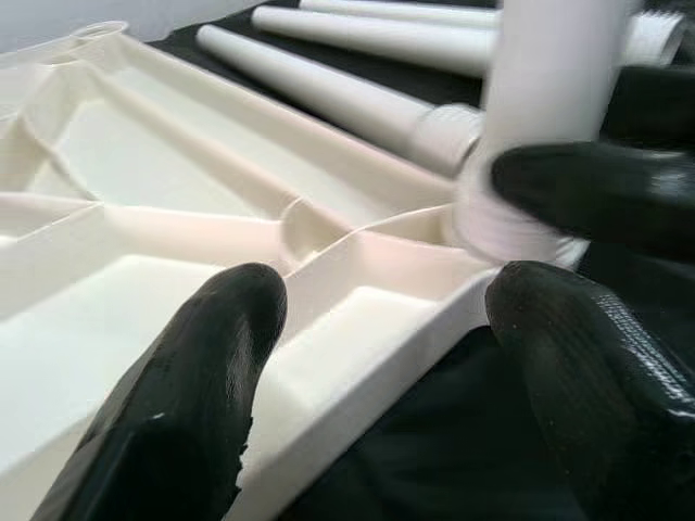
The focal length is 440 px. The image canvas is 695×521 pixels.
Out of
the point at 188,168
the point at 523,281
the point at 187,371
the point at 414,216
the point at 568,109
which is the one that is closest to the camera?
the point at 187,371

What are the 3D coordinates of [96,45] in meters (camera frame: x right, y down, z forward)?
(-0.248, -0.207, 0.420)

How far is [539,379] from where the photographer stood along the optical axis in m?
0.080

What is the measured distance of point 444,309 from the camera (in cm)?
14.4

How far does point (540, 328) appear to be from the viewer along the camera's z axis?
79 mm

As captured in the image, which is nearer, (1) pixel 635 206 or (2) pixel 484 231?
(1) pixel 635 206

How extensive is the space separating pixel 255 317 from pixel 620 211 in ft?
0.289

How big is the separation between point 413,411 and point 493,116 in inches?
3.82

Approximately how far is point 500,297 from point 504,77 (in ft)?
0.221

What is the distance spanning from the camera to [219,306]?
7.5cm

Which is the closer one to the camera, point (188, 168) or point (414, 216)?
point (414, 216)

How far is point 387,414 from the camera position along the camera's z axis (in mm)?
146

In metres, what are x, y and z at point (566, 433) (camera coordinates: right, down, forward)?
(0.034, 0.028, 0.071)

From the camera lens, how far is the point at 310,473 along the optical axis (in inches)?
5.00

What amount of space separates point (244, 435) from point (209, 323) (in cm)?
2.2

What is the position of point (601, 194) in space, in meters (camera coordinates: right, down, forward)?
(0.060, -0.016, 0.108)

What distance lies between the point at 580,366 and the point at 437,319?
0.252ft

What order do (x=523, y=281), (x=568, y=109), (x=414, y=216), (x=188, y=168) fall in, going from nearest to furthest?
(x=523, y=281), (x=568, y=109), (x=414, y=216), (x=188, y=168)

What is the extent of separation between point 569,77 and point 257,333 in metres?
0.102

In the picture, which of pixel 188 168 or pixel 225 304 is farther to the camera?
pixel 188 168

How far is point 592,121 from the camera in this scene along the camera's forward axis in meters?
0.124

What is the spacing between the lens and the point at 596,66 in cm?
11.4

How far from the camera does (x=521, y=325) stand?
0.087 m
